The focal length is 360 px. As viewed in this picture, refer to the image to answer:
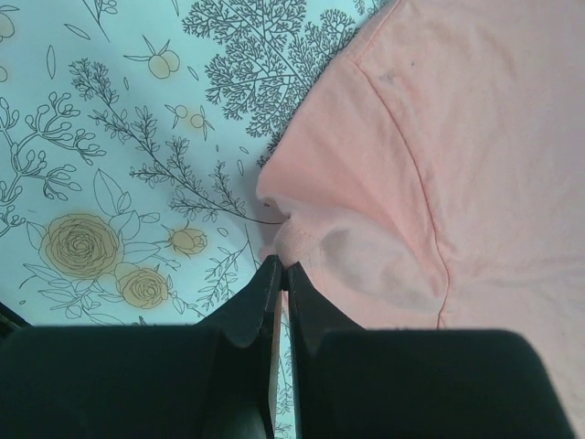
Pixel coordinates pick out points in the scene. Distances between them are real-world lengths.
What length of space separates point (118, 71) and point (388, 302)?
210 millimetres

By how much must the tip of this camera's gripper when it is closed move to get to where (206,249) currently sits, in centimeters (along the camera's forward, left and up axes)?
(6.0, 4.5, 0.3)

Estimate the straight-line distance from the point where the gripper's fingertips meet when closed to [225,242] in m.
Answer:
0.070

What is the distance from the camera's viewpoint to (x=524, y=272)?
271 mm

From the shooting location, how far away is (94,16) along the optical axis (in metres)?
0.160

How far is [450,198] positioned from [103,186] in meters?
0.207

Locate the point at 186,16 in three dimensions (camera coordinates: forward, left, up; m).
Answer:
(0.167, 0.047, 0.097)

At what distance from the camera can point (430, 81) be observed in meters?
0.203

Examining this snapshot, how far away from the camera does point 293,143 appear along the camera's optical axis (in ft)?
0.648

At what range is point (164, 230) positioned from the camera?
0.200 metres

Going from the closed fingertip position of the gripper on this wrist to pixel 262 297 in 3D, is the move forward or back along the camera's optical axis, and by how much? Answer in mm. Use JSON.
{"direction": "back", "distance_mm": 50}

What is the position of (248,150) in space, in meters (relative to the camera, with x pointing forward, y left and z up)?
(0.195, 0.020, 0.039)

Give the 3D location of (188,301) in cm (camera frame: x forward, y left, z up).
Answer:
(21.9, 5.9, -4.8)

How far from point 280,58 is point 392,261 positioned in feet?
0.429

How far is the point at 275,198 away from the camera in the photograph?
0.199m

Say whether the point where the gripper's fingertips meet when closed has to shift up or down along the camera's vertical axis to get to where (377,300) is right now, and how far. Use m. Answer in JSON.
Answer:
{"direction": "down", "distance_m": 0.034}

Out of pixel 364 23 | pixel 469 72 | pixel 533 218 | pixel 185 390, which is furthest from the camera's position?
pixel 533 218

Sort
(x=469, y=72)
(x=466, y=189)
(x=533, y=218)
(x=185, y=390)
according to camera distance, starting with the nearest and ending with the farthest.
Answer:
(x=185, y=390) < (x=469, y=72) < (x=466, y=189) < (x=533, y=218)

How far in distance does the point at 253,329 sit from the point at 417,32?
0.613 feet

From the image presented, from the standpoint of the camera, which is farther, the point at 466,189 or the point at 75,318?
the point at 466,189

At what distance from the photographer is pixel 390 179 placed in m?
0.218

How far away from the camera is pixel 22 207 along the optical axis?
18.0cm

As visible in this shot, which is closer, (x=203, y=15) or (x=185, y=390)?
(x=185, y=390)

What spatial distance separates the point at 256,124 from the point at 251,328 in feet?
0.450

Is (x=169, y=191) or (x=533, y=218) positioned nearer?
(x=169, y=191)

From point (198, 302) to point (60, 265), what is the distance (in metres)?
0.079

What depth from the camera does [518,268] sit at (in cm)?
26.9
